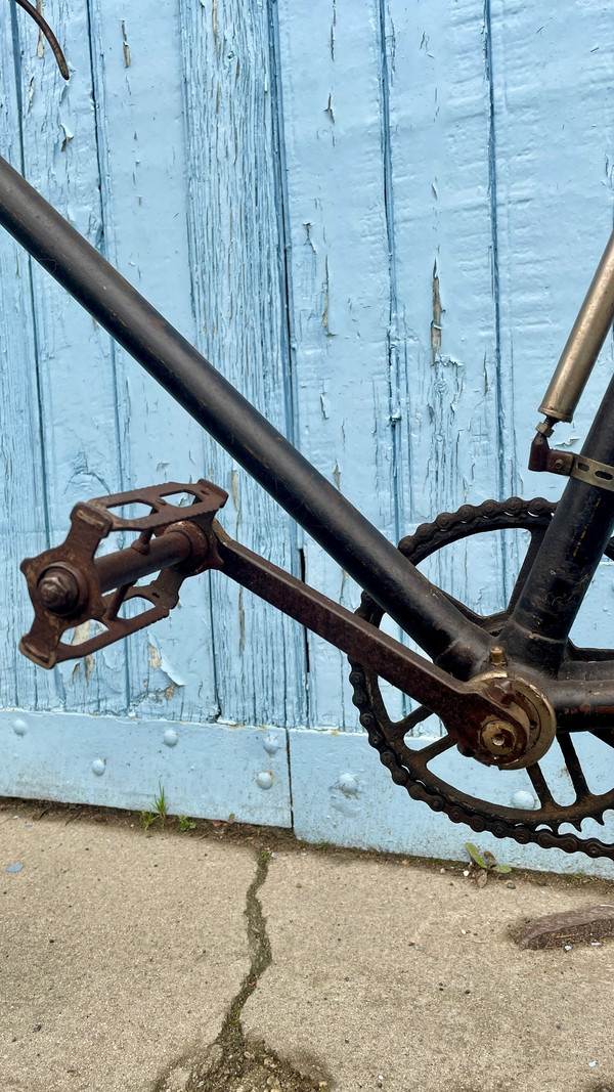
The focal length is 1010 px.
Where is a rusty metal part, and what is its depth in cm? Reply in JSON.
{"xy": [375, 648], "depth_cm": 46.7}
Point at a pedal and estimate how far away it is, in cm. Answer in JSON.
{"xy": [120, 570], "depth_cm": 42.0}
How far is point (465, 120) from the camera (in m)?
0.680
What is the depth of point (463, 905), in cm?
67.8
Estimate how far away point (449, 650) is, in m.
0.482
